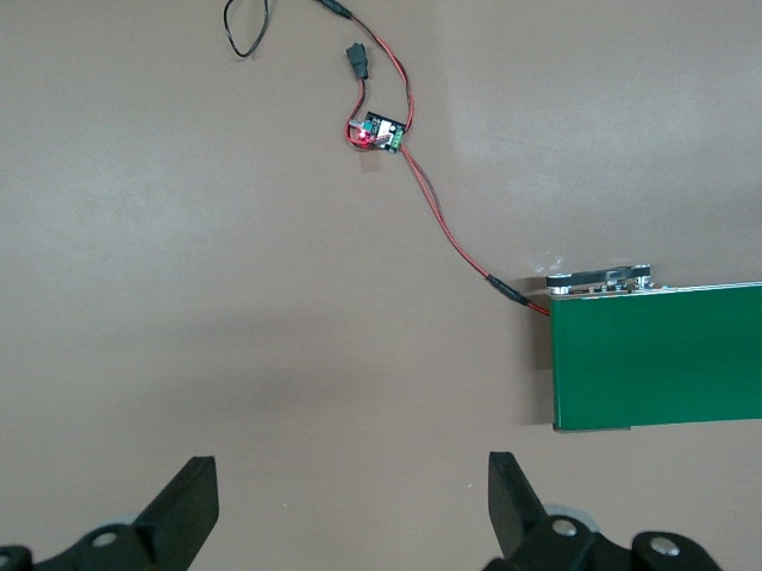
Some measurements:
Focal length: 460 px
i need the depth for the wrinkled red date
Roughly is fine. The camera can't see the wrinkled red date from here.
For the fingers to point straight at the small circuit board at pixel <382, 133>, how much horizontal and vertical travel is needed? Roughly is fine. right: 0.01 m, up: 0.21 m
